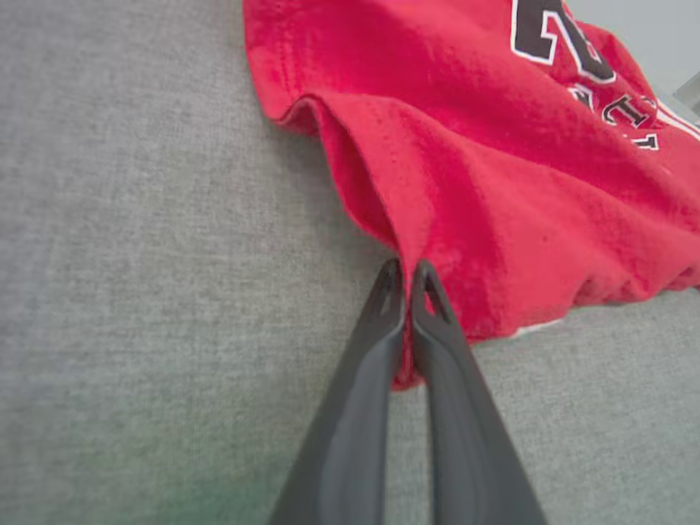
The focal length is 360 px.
Need the camera-distance difference: the spot at pixel x=671, y=292 minus the spot at pixel x=179, y=63. Answer: It's 3.7 centimetres farther away.
Need the camera-distance difference: the spot at pixel x=262, y=114 minus the spot at pixel x=192, y=405. Answer: It's 3.9 centimetres farther away.
Need the camera-distance difference: the spot at pixel x=540, y=145 minus the spot at pixel x=12, y=189. Answer: It's 6.2 centimetres farther away.
How far is the spot at pixel x=277, y=356 from me, looking through this camera? Answer: It's roughly 9.7 centimetres from the lens.
What is the true 3D distance from the spot at pixel x=12, y=189 to the spot at pixel x=671, y=292? Answer: It's about 26.5 centimetres.
